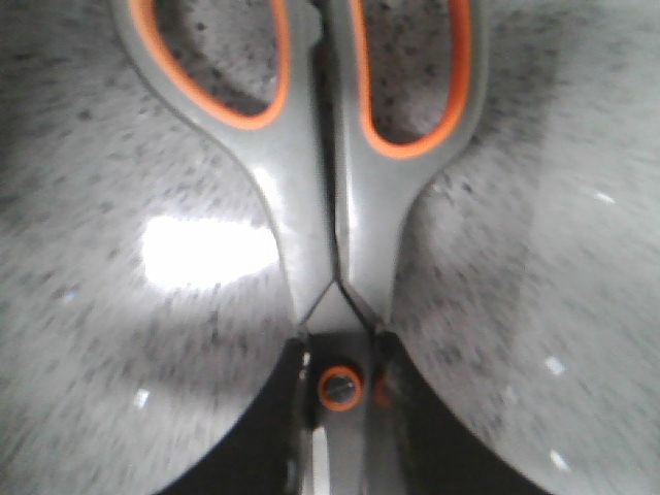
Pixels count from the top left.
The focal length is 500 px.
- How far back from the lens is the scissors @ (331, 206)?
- Roughly 0.113 m
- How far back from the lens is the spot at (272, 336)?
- Roughly 0.142 m
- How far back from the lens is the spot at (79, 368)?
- Roughly 0.143 m
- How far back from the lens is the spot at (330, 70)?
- Roughly 0.109 m
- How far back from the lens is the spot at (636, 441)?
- Roughly 0.147 m
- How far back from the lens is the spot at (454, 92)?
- Roughly 0.112 m
